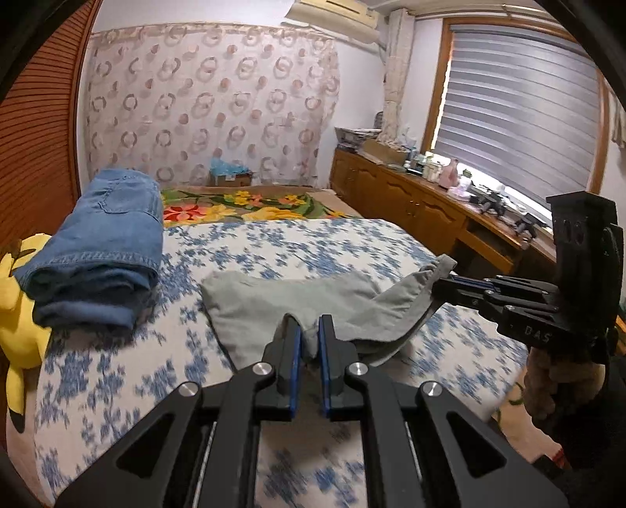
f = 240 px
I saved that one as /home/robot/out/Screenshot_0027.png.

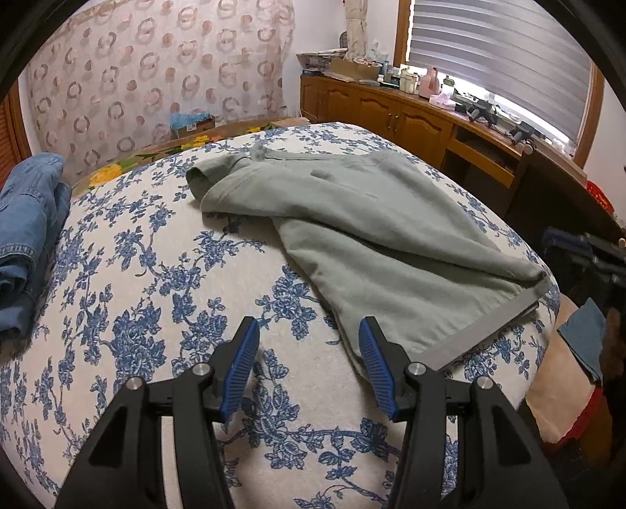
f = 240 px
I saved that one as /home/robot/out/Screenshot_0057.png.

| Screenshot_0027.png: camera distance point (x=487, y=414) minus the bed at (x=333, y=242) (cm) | -27.0 |
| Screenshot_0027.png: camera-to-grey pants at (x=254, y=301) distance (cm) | 25.4 |
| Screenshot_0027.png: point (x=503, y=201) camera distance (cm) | 114.9 |
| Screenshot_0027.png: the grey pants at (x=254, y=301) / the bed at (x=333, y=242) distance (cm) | 23.2 |
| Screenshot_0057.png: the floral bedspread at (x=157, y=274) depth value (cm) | 16.1 |
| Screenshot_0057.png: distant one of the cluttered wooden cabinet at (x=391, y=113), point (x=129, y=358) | cluttered wooden cabinet at (x=391, y=113) |
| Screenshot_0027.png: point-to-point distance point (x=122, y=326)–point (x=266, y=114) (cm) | 208.5 |
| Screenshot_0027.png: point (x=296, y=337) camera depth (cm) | 10.2 |
